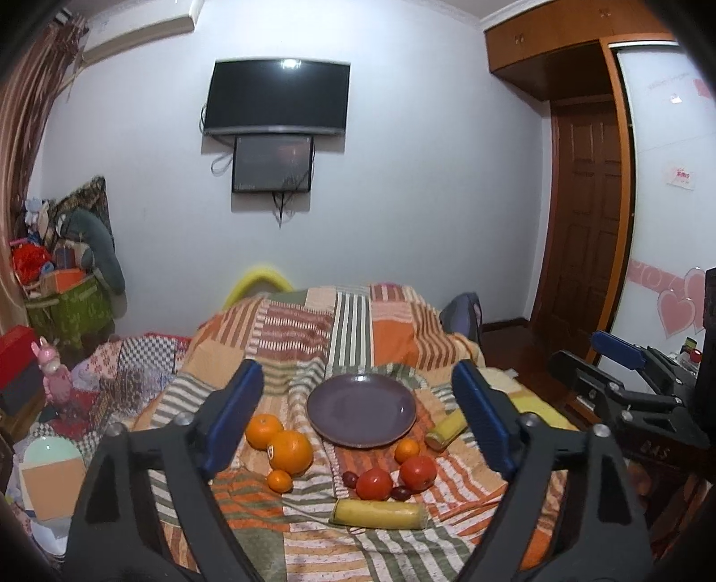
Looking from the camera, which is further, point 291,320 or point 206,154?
point 206,154

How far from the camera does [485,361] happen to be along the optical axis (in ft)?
5.478

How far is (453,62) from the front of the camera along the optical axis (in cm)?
131.1

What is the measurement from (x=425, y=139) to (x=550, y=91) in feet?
4.243

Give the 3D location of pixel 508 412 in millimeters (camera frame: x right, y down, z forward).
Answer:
(54, 45, 81)

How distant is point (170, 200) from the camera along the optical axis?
1.141 metres

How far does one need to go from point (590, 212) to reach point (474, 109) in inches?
44.50

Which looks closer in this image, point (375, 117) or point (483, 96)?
point (375, 117)

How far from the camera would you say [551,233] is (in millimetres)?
1823

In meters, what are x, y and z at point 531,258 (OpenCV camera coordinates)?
(1.473, -0.258, 2.010)

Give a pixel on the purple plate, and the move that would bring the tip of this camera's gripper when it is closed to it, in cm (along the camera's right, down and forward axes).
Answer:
(358,410), offset (0.0, 18.0, 32.4)

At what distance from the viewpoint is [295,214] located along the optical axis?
1.377 m

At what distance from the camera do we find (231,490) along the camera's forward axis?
10.34 inches

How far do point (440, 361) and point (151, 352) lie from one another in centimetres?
89.5

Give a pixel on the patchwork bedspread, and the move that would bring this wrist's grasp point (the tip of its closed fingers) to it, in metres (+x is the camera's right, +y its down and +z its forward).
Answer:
(349, 323), offset (-0.024, 0.056, 0.599)

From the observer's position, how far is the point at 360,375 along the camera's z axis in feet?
1.770

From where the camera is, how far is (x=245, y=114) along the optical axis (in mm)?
1067

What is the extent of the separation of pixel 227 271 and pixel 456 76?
74.95 inches

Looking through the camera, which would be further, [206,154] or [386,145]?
[386,145]
